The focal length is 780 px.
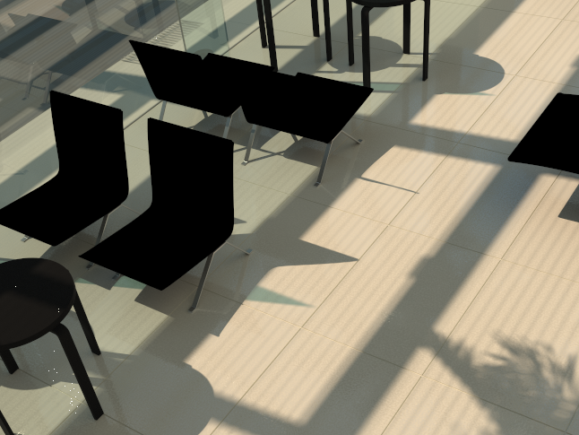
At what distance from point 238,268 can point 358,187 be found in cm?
118

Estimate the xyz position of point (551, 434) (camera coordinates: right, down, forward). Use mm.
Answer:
(1373, 1132, 4010)

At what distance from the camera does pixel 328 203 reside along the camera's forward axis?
5.79 m

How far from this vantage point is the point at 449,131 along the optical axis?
20.9ft

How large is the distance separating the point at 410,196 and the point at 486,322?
4.44ft

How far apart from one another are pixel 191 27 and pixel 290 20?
1.47m

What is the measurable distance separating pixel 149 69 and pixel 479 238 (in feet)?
9.60

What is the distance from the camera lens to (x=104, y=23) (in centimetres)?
645

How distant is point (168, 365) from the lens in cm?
465

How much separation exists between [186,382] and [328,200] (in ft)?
6.26

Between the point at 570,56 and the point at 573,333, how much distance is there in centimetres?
336

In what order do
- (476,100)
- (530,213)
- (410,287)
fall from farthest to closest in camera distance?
(476,100) > (530,213) > (410,287)

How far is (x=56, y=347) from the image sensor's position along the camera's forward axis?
487 cm

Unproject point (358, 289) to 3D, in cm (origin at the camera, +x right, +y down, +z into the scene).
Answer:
(44, 46, 503)

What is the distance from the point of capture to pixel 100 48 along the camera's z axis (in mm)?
6478

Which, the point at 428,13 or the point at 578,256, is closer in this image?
the point at 578,256

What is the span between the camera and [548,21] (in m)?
7.69

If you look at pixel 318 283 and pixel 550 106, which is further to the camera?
pixel 550 106

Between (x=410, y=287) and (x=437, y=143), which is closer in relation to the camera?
(x=410, y=287)

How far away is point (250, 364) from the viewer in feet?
15.1

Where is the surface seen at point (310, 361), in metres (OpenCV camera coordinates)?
(0.13, 0.85, 4.57)

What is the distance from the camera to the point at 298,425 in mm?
4202

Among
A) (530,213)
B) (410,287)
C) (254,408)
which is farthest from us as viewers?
(530,213)
